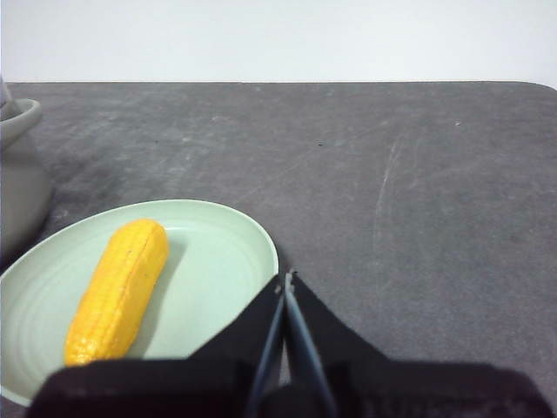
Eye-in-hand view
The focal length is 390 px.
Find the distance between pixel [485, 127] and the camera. Roughly 53.5 cm from the viewpoint.
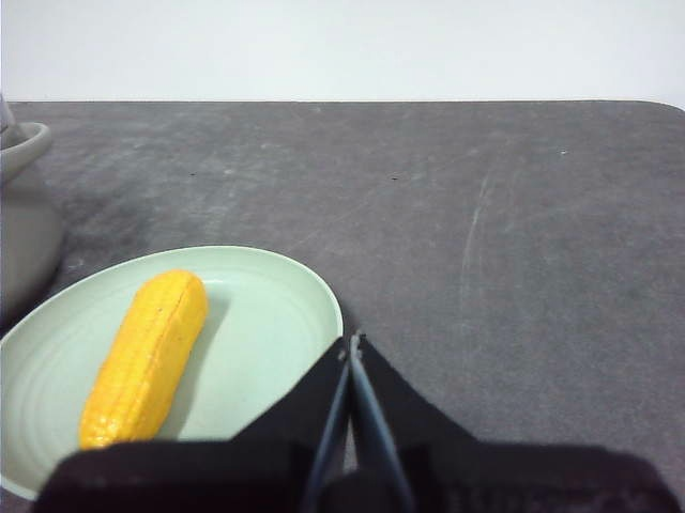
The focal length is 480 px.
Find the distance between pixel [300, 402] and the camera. Roughly 9.1 cm from the viewpoint.
